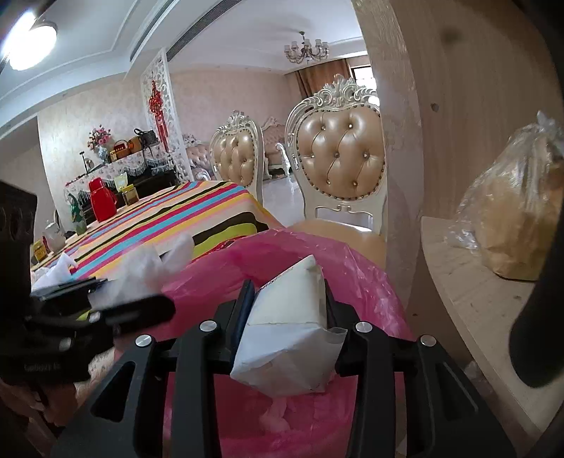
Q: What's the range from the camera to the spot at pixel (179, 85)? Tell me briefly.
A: 283 centimetres.
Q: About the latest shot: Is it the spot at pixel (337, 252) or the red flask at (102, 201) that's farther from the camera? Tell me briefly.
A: The red flask at (102, 201) is deeper.
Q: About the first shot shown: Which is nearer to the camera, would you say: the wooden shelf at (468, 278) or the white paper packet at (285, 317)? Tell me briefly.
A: the white paper packet
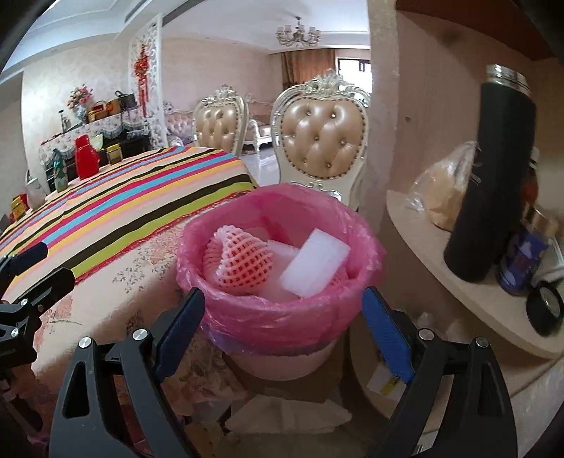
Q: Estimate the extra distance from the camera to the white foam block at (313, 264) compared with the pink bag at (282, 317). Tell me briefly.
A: Something like 9 centimetres.
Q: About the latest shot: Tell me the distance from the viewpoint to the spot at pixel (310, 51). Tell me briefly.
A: About 399 centimetres from the camera.
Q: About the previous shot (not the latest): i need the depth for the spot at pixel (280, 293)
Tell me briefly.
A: It's about 10 centimetres away.
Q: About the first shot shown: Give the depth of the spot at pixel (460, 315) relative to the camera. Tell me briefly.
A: Estimated at 11 centimetres.
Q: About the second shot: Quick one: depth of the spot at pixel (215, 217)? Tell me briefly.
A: 28 centimetres from the camera.
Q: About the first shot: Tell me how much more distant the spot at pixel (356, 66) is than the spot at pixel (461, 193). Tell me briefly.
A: It's 359 centimetres deeper.
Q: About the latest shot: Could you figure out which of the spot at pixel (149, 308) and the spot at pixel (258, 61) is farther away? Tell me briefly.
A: The spot at pixel (258, 61) is farther.
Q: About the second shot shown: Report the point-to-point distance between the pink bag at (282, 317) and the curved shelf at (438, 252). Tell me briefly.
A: Around 20 centimetres, point to point.
